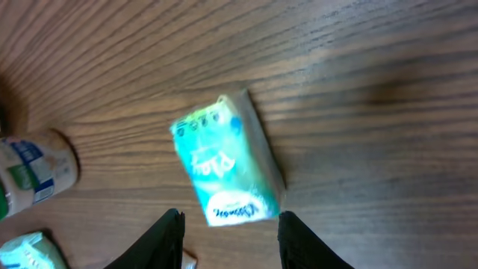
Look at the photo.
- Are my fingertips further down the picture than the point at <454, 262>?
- no
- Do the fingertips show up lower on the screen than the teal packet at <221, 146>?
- yes
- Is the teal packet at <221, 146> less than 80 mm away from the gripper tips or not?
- yes
